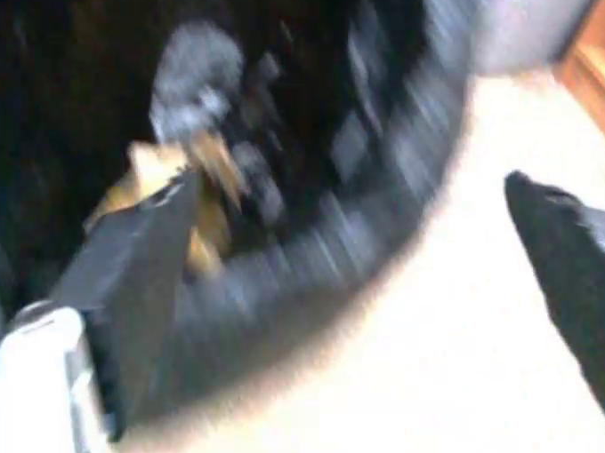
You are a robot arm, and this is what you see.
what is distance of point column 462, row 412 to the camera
Approximately 0.464 meters.

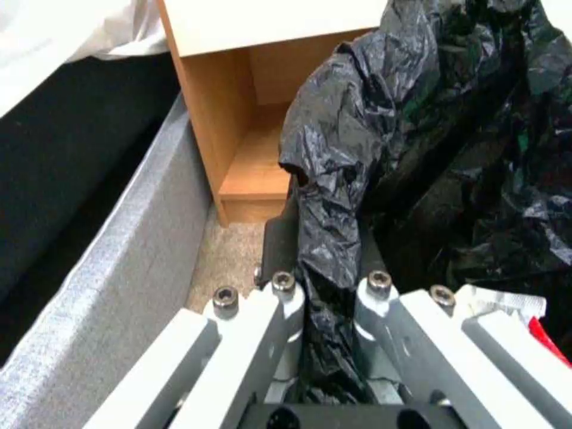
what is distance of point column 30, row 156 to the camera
Approximately 0.303 meters.

